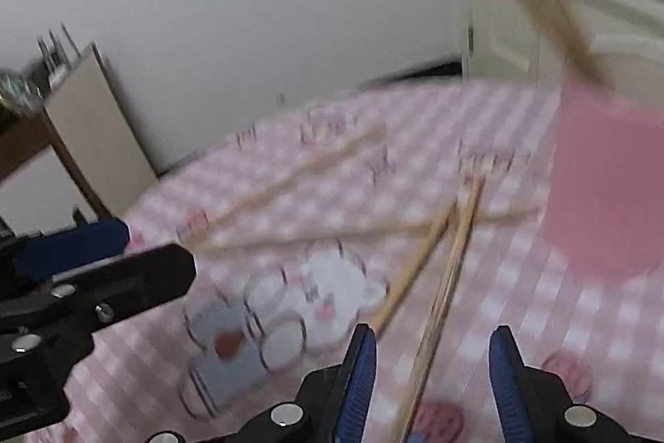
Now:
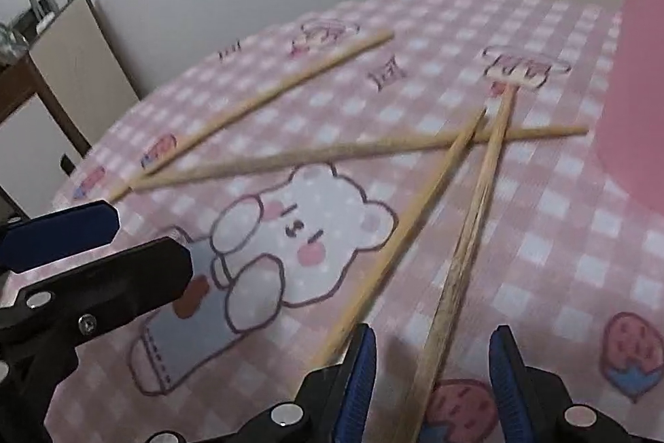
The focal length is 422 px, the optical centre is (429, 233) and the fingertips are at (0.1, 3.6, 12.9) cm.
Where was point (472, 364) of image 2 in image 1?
[444, 391]
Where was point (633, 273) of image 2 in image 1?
[567, 325]
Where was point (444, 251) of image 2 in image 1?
[423, 312]
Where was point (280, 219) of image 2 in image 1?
[300, 285]
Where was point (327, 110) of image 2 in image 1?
[333, 198]
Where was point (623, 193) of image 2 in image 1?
[564, 261]
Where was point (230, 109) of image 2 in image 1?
[252, 192]
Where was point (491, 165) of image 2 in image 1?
[460, 243]
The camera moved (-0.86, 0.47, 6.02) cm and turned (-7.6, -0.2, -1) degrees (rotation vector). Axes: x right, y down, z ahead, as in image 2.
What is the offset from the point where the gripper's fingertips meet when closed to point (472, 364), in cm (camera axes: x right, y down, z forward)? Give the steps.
Same point in image 1: (444, 391)
Lens distortion: too large to triangulate
Depth by eye ≈ 13.8 cm
Right of the camera = (x − centre x) × depth ÷ focal length = (472 − 429) × 13.8 ÷ 422 = 1.4 cm
Down from the camera = (y − centre y) × depth ÷ focal length = (364 − 233) × 13.8 ÷ 422 = 4.3 cm
From the fingertips = (right, down, depth) − fingertips = (1.4, 4.3, 13.8) − (0.1, 3.6, 12.9) = (1.3, 0.7, 0.9) cm
Between the fingers? maybe
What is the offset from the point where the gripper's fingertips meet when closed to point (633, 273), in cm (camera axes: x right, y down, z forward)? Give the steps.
Same point in image 1: (567, 325)
Lens distortion: too large to triangulate
Depth by eye ≈ 15.2 cm
Right of the camera ≈ 8.0 cm
Down from the camera ≈ 1.6 cm
From the fingertips = (right, down, depth) − fingertips = (8.0, 1.6, 15.2) − (0.1, 3.6, 12.9) = (7.9, -2.0, 2.3) cm
Between the fingers? no
